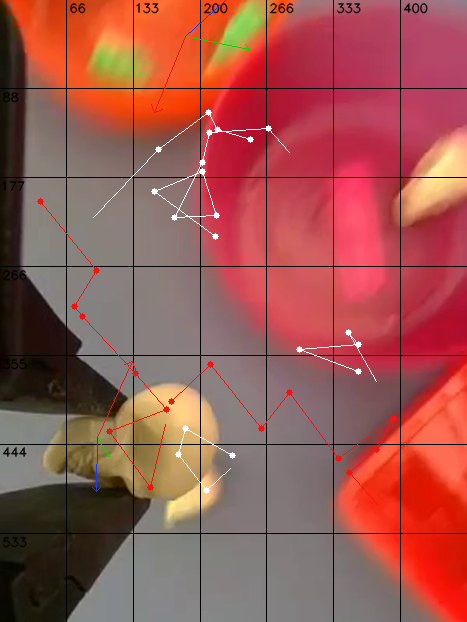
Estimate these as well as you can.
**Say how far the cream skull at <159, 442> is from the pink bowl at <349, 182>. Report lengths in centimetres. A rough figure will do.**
16

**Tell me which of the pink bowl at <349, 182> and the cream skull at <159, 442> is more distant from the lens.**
pink bowl

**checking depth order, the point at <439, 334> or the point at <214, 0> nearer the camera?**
point at <439, 334>

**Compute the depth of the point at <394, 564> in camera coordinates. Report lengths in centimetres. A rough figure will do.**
13

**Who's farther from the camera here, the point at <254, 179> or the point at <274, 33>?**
point at <254, 179>

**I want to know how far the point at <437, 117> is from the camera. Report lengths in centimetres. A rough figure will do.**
20

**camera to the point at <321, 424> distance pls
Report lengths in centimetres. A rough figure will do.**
20

